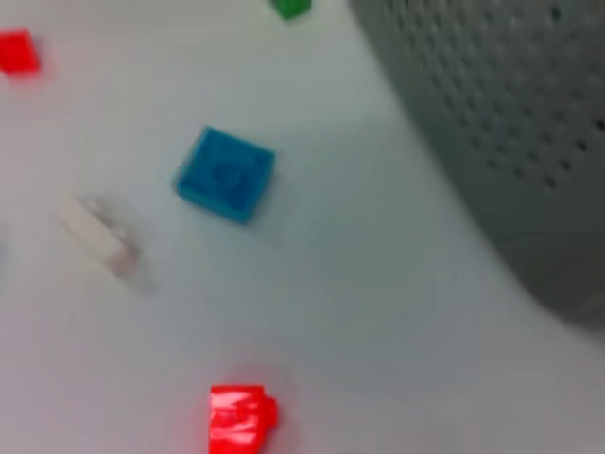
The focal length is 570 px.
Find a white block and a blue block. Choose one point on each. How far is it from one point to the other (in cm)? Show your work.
White block: at (102, 232), depth ≈ 21.8 cm
Blue block: at (226, 172), depth ≈ 22.8 cm
Gap across the image ≈ 5.1 cm
Depth gap = 22.8 - 21.8 = 1.0 cm
Distance = √(gap across the image² + depth gap²) = √(5.1² + 1.0²) = 5.2 cm
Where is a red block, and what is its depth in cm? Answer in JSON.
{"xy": [241, 416], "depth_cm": 18.5}
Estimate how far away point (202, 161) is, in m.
0.23
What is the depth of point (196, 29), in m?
0.27
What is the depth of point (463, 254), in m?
0.23
